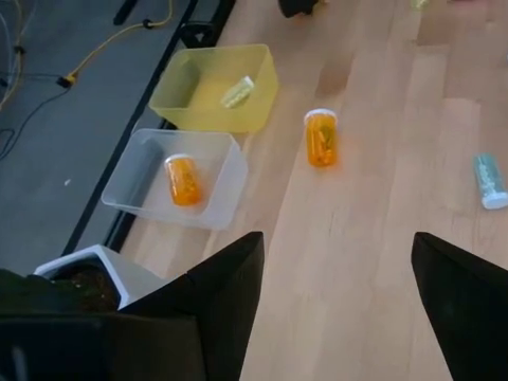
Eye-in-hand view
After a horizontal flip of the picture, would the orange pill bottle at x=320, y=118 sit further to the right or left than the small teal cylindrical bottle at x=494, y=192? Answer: right
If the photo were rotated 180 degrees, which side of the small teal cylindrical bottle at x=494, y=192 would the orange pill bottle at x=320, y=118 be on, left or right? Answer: right
